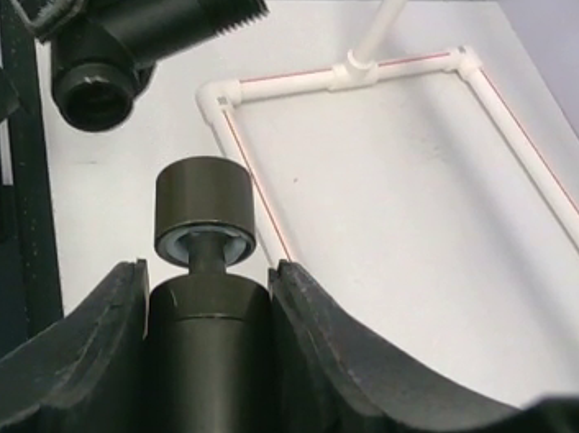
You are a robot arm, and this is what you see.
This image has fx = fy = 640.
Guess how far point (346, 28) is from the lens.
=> 0.901 metres
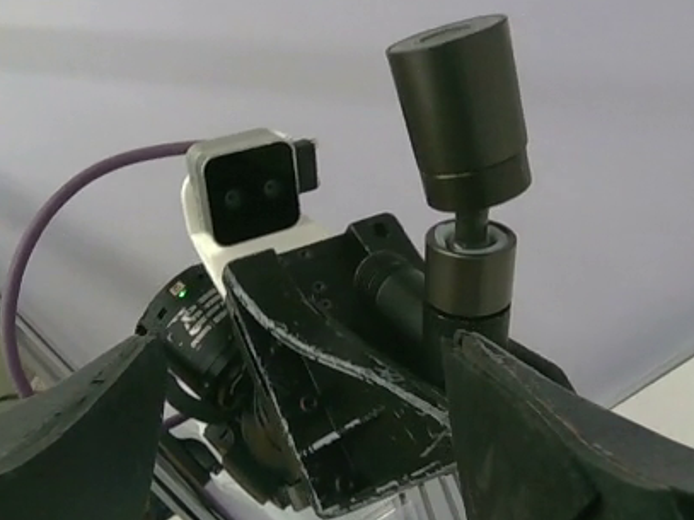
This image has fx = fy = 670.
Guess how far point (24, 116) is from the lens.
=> 0.701 metres
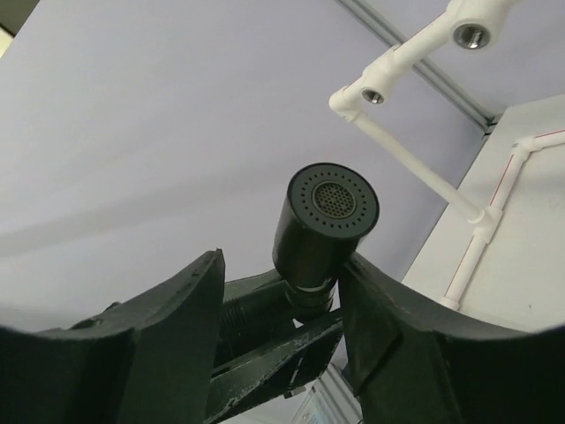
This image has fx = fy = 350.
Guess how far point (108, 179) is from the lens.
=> 0.688 metres
